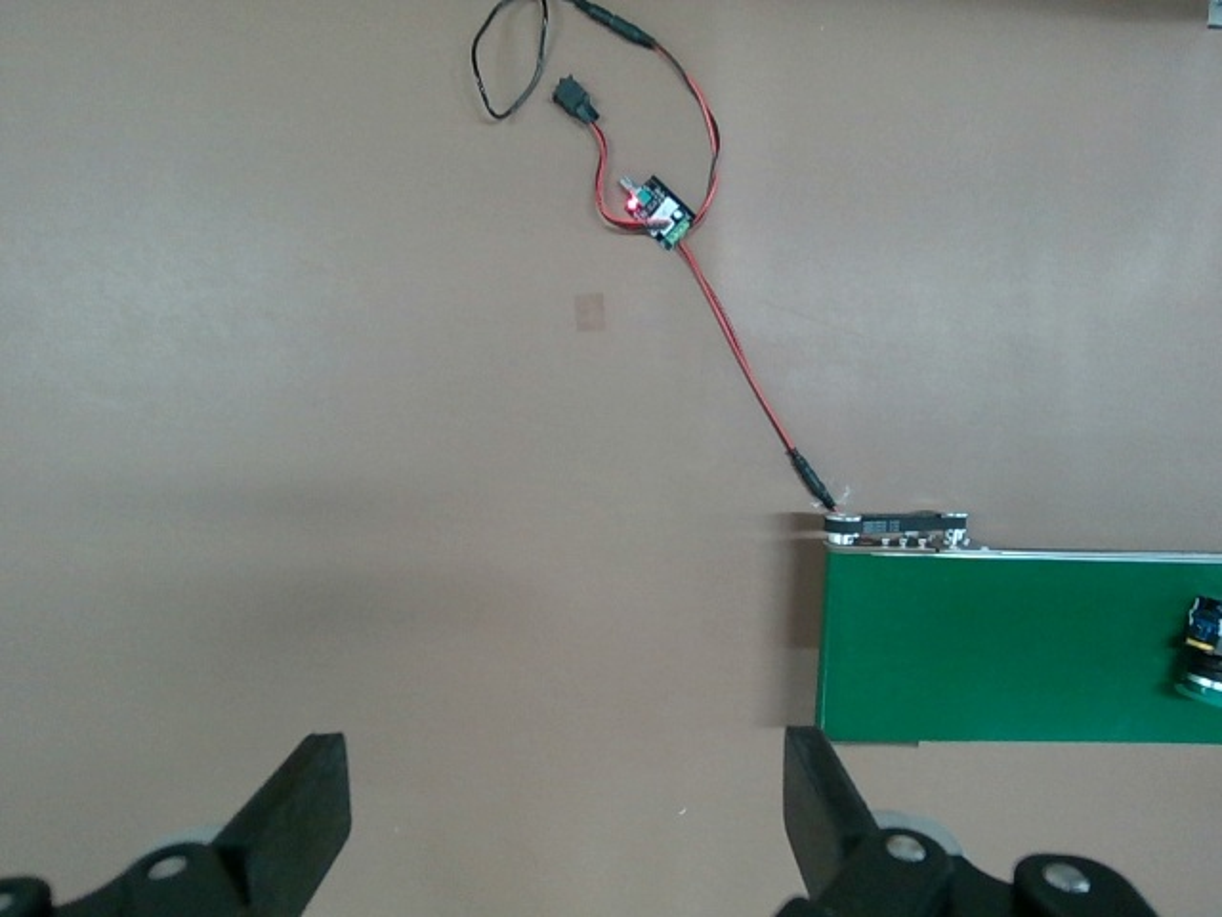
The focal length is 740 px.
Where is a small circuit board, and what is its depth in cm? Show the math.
Pixel: (652, 201)
Edge pixels: (626, 178), (684, 236)
Size in pixels = √((684 − 626)² + (236 − 178)²) = 82 px
Real size ≈ 6.5 cm
Distance from the camera = focal length × real size ÷ size in pixels = 740 × 6.5 ÷ 82 = 58.7 cm
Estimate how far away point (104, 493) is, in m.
0.60
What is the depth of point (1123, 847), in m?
0.67
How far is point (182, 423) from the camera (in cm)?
59.8
